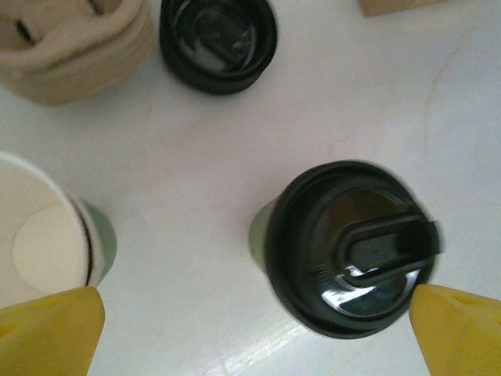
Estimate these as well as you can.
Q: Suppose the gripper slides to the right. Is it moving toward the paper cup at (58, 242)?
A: nope
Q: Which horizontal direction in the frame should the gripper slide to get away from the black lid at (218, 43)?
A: right
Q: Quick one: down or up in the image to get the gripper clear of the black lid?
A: down
